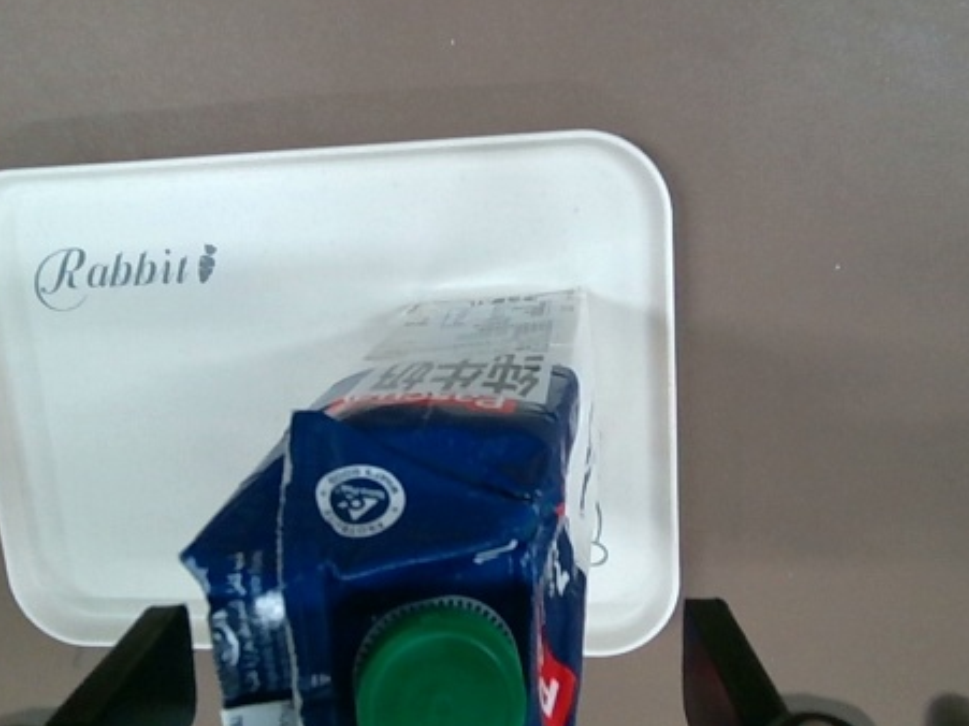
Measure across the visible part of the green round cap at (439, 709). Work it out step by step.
True size: about 3.0 cm
Endpoints: (355, 709), (525, 709)
Size in the image = 525 - 355 = 170 px
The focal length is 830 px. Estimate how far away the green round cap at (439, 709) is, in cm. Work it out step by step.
Depth = focal length * true size / size in the image = 830 * 3.0 / 170 = 14.6 cm
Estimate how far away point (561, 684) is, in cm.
17.9
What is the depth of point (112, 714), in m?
0.117
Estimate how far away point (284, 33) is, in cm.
33.2
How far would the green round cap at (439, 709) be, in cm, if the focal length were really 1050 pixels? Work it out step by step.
Depth = focal length * true size / size in the image = 1050 * 3.0 / 170 = 18.5 cm
